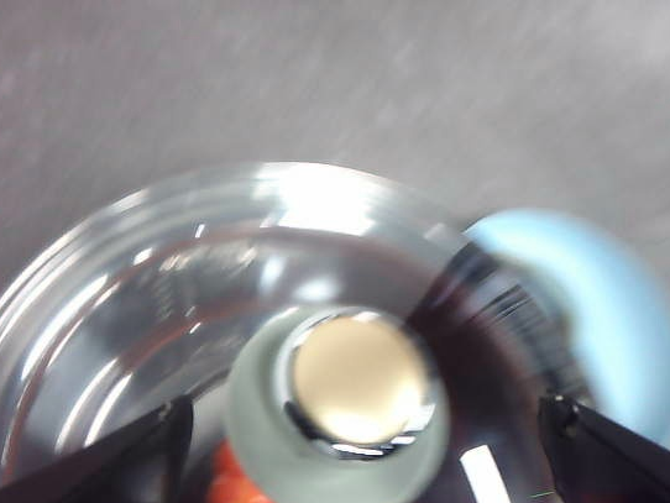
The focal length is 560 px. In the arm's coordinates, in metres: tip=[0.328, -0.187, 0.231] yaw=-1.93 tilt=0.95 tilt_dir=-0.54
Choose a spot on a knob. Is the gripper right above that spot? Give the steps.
Knob: pixel (340, 413)
Where the gripper would land: (349, 437)
Gap right in the picture ~ -0.002 m
Gap up in the picture ~ 0.007 m
Picture right, in the arm's axes = (cos(yaw), sin(yaw)) = (cos(-1.93), sin(-1.93)) = (-0.352, -0.936)
Picture up, in the arm's axes = (-sin(yaw), cos(yaw)) = (0.936, -0.352)
Move = gap right * picture right + gap up * picture up = -0.002 * (-0.352, -0.936) + 0.007 * (0.936, -0.352) = (0.007, -0.001) m
Goal = tip + move = (0.328, -0.187) + (0.007, -0.001) = (0.335, -0.188) m
Length of the move = sqrt(0.007**2 + (-0.001)**2) = 0.007 m
Lined up (within 0.02 m)? 0.007 < 0.02, so yes
